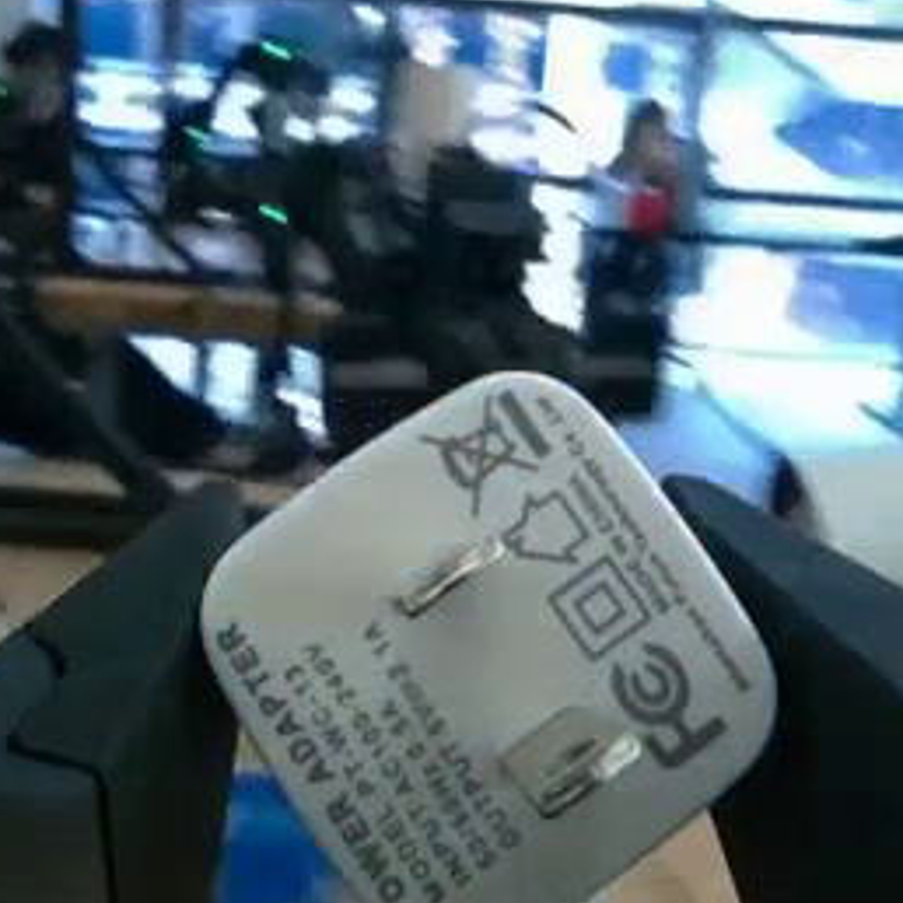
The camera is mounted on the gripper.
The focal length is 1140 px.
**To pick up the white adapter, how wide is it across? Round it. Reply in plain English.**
Looks like 3 cm.

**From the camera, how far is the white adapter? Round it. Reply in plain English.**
I'd estimate 8 cm.

